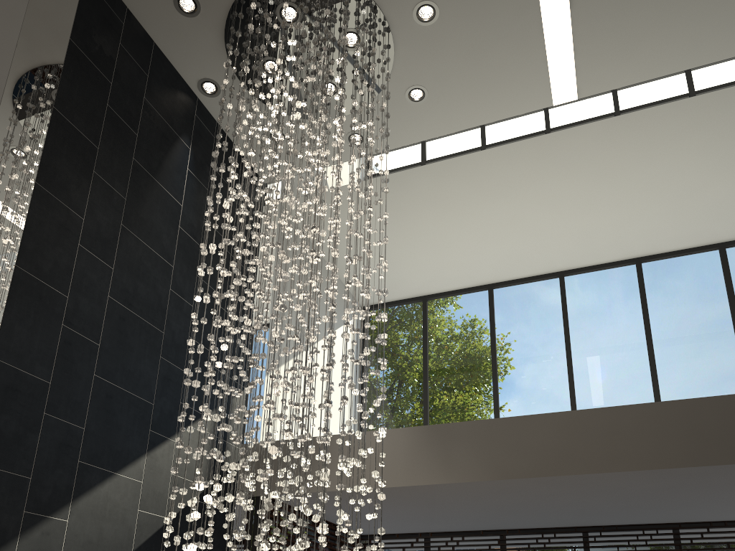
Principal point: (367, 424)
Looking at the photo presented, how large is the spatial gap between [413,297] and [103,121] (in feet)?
15.6

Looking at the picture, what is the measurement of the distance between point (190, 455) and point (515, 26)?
3994 millimetres

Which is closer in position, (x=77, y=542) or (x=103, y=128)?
(x=77, y=542)

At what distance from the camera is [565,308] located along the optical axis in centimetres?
741

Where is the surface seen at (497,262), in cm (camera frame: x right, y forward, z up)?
(157, 745, 194)

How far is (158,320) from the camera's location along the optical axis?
4.48 meters

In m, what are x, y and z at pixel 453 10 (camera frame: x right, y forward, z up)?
(0.62, 4.47, 2.99)

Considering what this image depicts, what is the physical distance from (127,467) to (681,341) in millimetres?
5862

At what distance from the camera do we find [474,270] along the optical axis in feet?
25.0

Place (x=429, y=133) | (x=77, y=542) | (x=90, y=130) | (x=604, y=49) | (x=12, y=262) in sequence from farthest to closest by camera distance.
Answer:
(x=429, y=133) → (x=604, y=49) → (x=90, y=130) → (x=77, y=542) → (x=12, y=262)

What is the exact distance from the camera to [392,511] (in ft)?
19.7

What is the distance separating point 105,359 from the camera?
12.9 feet

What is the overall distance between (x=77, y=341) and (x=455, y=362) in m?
4.92

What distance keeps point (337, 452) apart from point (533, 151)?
3.33m

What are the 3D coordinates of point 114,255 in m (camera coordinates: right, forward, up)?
(-1.68, 4.12, 1.12)

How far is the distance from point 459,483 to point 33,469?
2942 mm

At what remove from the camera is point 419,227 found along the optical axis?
6840 millimetres

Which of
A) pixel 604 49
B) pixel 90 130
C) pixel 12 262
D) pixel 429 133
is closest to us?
pixel 12 262

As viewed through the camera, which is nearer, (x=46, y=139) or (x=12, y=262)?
(x=12, y=262)

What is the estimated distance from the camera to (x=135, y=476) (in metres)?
4.09

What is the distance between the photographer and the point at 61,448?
3.56m

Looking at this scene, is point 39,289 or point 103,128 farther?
point 103,128

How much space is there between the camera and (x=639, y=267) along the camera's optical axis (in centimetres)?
723
